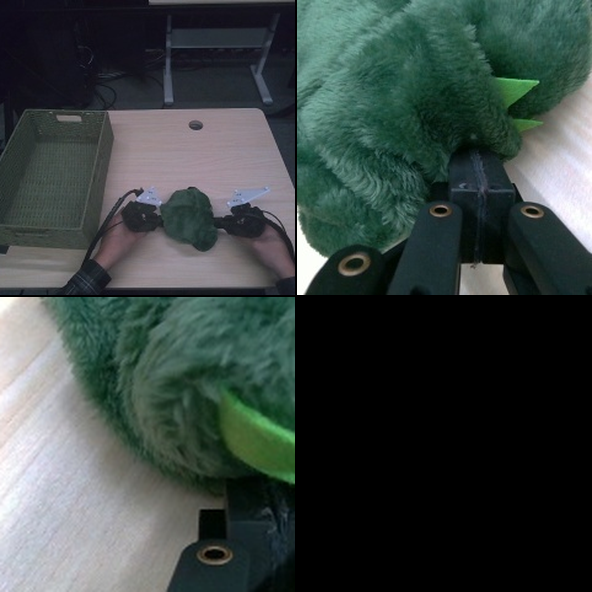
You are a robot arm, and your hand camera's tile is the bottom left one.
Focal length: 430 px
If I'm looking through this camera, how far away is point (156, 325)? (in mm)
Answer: 78 mm
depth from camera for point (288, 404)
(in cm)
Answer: 7.6 cm
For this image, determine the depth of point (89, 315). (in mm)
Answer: 106 mm
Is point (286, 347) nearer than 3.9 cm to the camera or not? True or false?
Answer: False
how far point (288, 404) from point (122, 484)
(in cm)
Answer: 5.5 cm
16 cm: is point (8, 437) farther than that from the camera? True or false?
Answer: False
